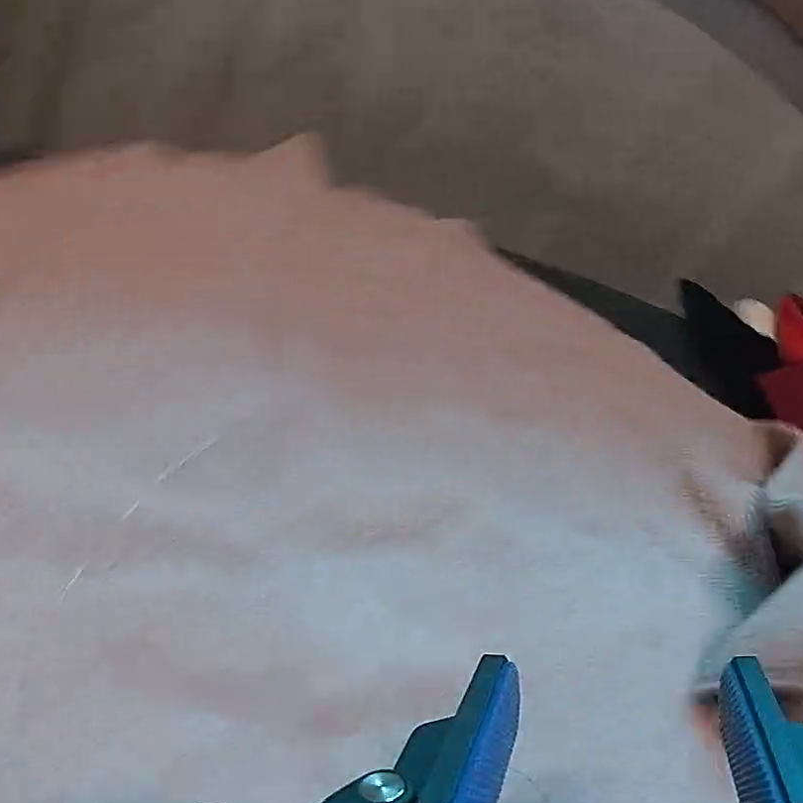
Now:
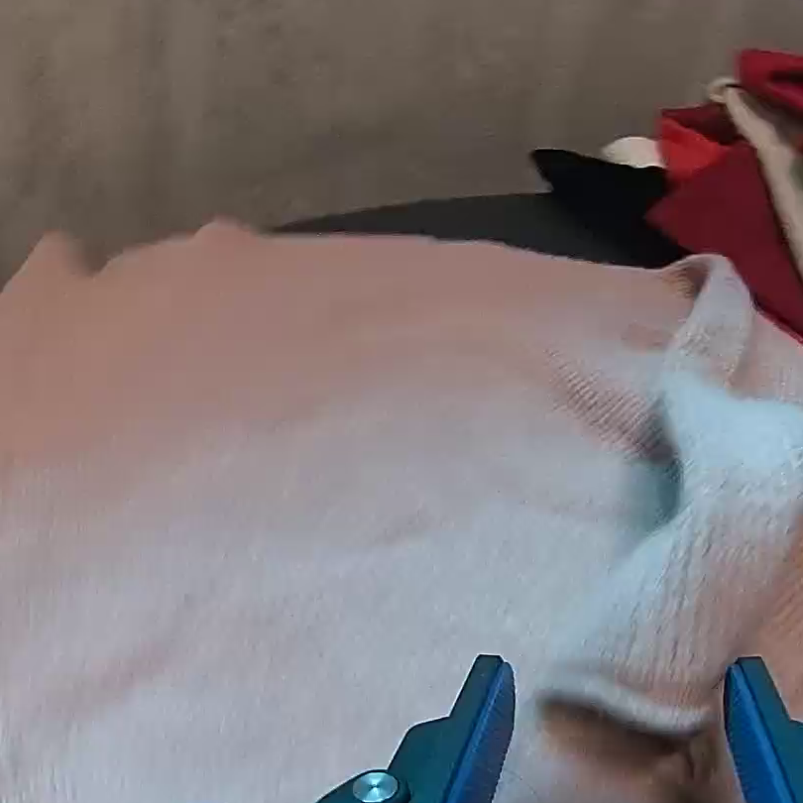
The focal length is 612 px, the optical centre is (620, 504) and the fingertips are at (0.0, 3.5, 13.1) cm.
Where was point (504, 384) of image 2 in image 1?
[655, 464]
